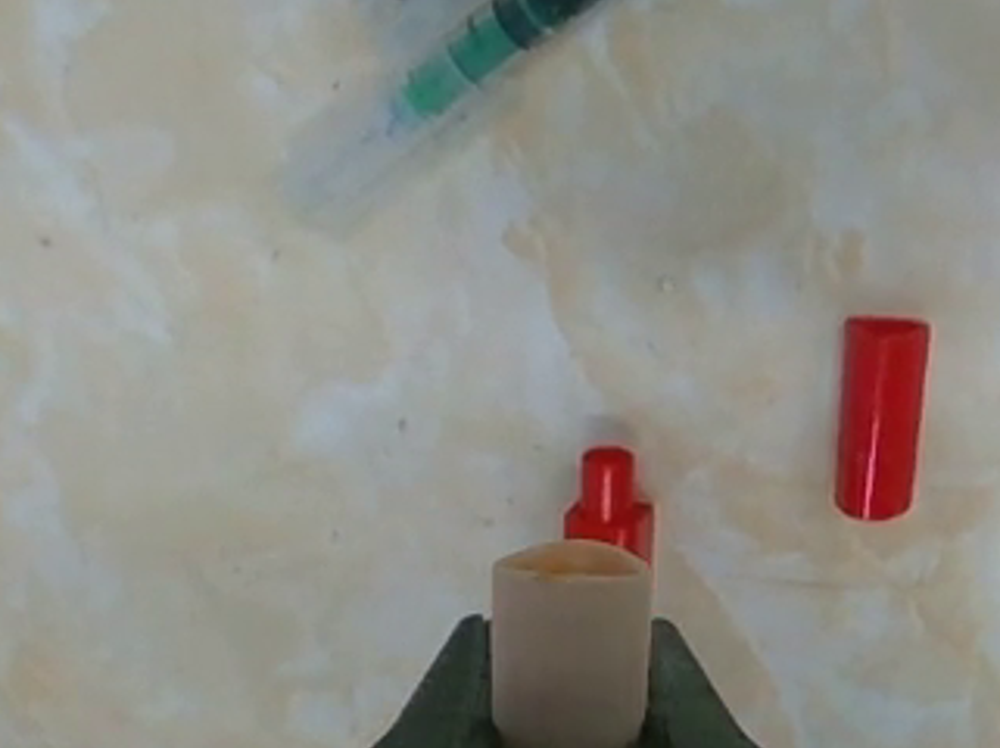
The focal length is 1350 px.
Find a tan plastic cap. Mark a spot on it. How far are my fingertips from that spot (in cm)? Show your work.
Where the fingertips would meet: at (572, 658), depth: about 14.9 cm
Tan plastic cap: at (571, 671), depth: about 10.7 cm
Ahead = object depth - fingertip depth = 10.7 - 14.9 = -4.2 cm
Right of the fingertips: about 0.0 cm
Down from the fingertips: about -0.4 cm
Straight-line distance = sqrt(ahead^2 + right^2 + down^2) = sqrt((-4.2)^2 + 0.0^2 + (-0.4)^2) = 4.2 cm
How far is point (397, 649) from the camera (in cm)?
26.3
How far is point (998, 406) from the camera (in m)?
0.206
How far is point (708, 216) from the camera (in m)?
0.211
